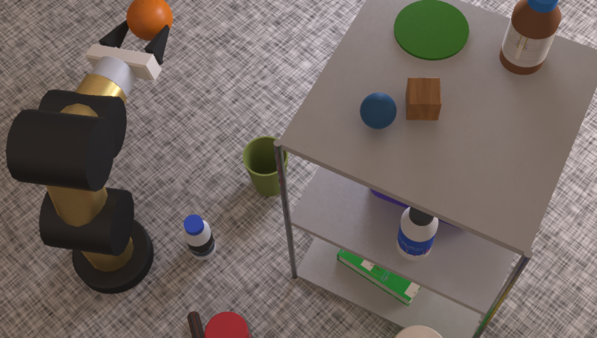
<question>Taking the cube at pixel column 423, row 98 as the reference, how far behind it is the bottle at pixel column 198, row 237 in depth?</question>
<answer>approximately 347 mm</answer>
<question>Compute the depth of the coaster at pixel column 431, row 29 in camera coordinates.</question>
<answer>approximately 866 mm</answer>
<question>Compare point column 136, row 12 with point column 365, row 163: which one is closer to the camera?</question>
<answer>point column 365, row 163</answer>
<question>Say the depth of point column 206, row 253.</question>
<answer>approximately 1181 mm</answer>
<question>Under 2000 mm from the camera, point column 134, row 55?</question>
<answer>yep</answer>
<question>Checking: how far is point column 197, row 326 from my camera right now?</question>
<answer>approximately 1129 mm</answer>
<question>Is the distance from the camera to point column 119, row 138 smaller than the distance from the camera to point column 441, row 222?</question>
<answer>nope</answer>
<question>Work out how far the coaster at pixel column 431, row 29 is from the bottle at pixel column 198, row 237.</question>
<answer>approximately 489 mm</answer>
